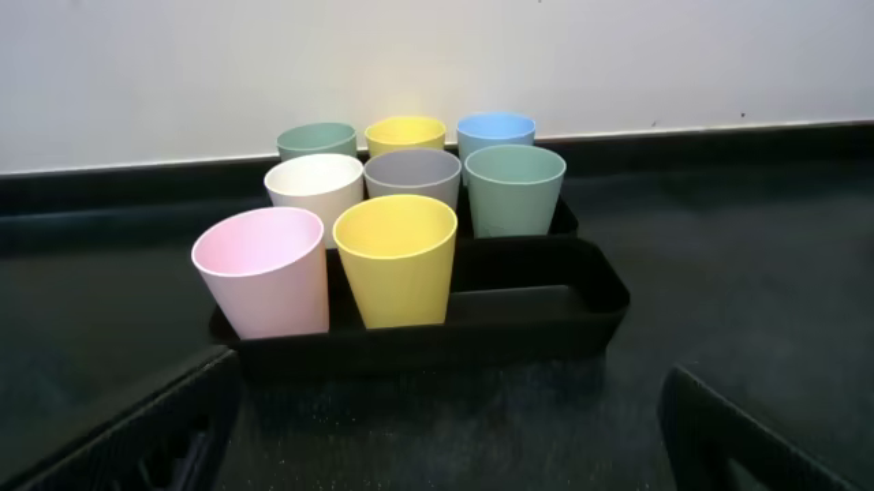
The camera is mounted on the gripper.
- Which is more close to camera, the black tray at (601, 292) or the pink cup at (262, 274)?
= pink cup
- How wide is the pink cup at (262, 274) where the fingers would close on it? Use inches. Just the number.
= 2.6
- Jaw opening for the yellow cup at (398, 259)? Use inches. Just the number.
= 2.5
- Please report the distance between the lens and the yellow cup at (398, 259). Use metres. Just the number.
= 0.236
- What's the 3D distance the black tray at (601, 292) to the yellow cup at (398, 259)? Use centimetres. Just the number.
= 15.2
